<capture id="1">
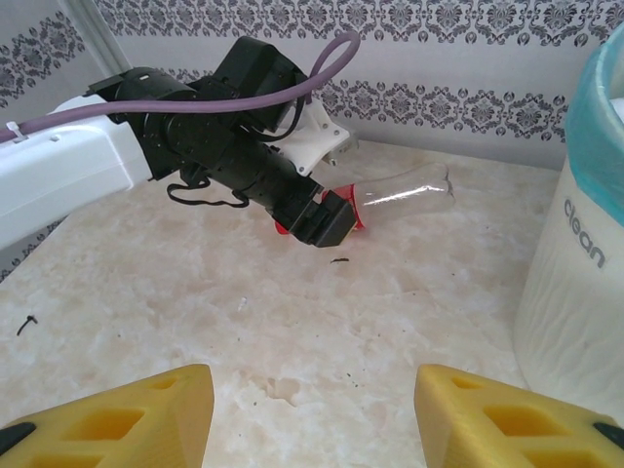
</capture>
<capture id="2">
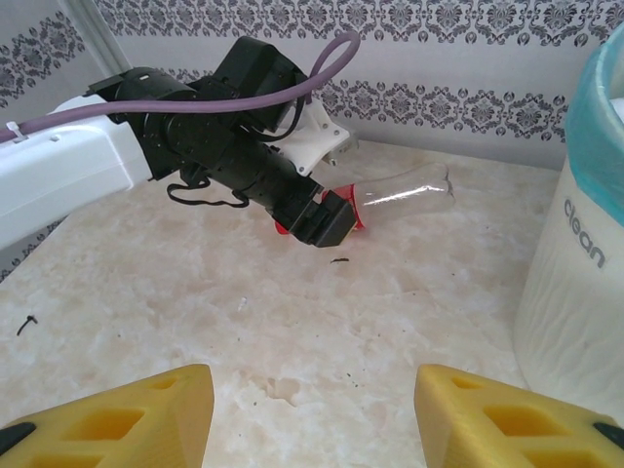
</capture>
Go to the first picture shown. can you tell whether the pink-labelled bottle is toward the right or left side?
right
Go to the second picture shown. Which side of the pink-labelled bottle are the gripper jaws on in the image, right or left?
left
